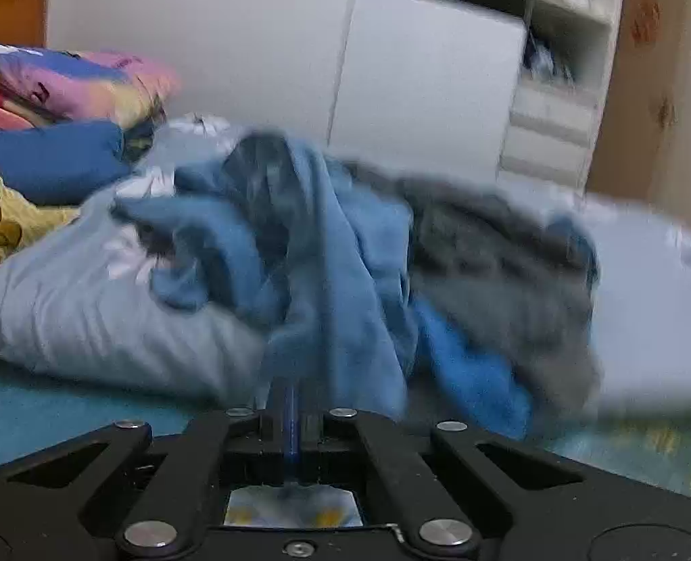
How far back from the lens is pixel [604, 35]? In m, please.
1.706 m.

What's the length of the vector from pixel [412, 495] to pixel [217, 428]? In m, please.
0.044 m.

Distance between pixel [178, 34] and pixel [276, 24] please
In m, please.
0.340 m.

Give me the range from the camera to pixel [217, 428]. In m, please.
0.096 m.

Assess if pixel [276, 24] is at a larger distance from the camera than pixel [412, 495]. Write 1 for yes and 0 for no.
1

